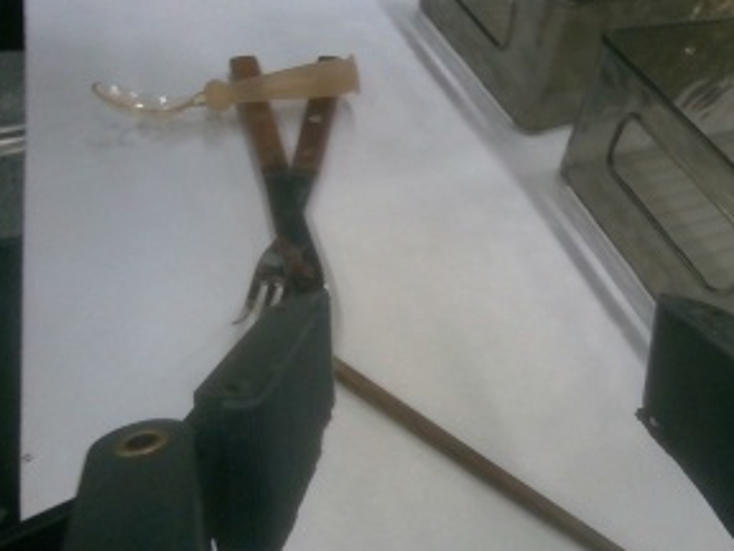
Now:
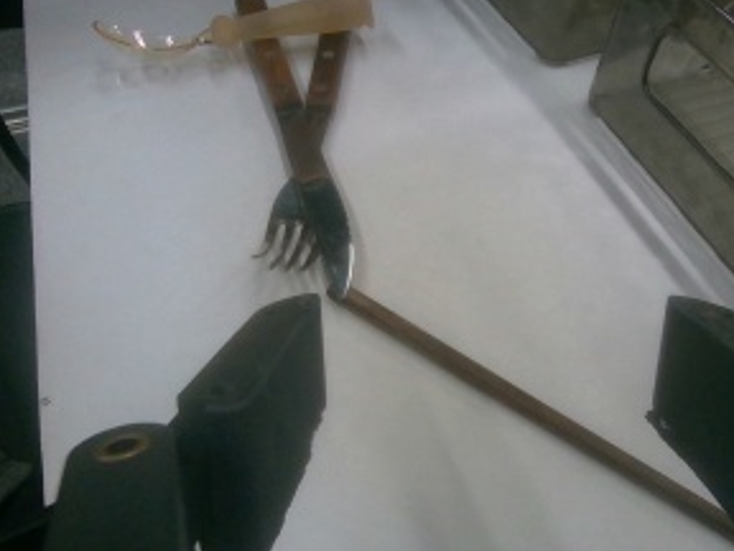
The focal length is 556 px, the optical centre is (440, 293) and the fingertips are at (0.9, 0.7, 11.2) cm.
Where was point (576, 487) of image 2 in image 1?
out of view
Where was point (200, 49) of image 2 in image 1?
[193, 110]
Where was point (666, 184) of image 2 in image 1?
[628, 254]
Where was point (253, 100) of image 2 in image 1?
[242, 161]
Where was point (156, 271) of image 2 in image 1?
[140, 330]
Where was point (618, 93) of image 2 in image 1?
[586, 164]
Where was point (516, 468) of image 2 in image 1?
[473, 530]
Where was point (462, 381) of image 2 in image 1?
[427, 444]
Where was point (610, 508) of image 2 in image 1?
out of view
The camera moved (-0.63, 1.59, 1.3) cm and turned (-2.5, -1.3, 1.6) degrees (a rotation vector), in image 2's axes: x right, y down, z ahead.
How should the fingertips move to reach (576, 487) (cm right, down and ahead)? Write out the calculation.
Match in image 1: out of view, so can't triangulate
Depth ≈ 17.2 cm
Right of the camera = (x - centre x) × depth / focal length = (576 - 440) × 17.2 / 556 = 4.2 cm
Down from the camera = (y - centre y) × depth / focal length = (487 - 293) × 17.2 / 556 = 6.0 cm
From the fingertips = (right, down, depth) - fingertips = (4.2, 6.0, 17.2) - (0.9, 0.7, 11.2) = (3.3, 5.3, 6.0) cm
Is that point where the fingertips would close? no
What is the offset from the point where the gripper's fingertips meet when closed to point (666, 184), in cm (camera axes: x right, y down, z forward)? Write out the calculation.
Match in image 1: (628, 254)
Lens distortion: small
Without the rotation = (628, 254) rotated by (2.5, 1.3, -1.6) degrees = (641, 224)
Parallax in y = 224 - 184 = 40 px
Pixels from centre = 224 - 293 = -69 px
Depth = (focal length × move down - pixels from centre × move ahead) / parallax = (556 × 1.59 - (-69) × 1.3) / 40 = (884.04 - (-89.7)) / 40 = 973.74 / 40 = 24.3 cm
Right of the camera = (x - centre x) × depth / focal length = (666 - 440) × 24.3 / 556 = 9.9 cm
Down from the camera = (y - centre y) × depth / focal length = (184 - 293) × 24.3 / 556 = -4.8 cm
From the fingertips = (right, down, depth) - fingertips = (9.9, -4.8, 24.3) - (0.9, 0.7, 11.2) = (9.0, -5.5, 13.1) cm
Is that point where the fingertips would close? no
